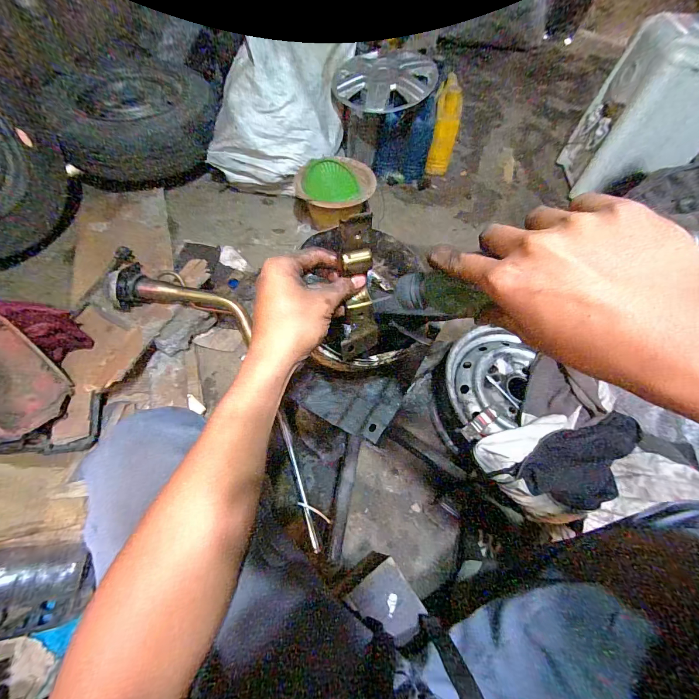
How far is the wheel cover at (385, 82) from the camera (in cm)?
113.0
